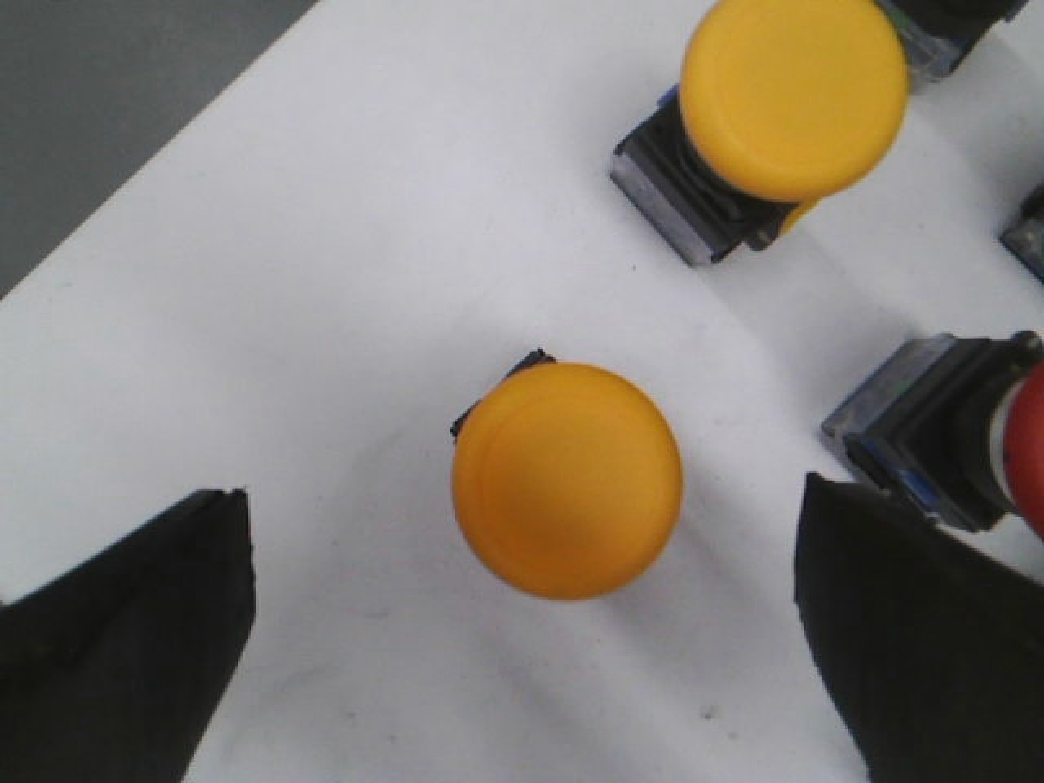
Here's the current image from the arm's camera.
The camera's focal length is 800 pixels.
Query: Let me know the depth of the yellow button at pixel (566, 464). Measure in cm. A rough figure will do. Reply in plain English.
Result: Measured from the camera, the yellow button at pixel (566, 464) is 13 centimetres away.
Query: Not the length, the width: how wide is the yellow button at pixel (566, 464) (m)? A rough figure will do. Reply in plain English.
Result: In reality, the yellow button at pixel (566, 464) is 0.04 metres wide.
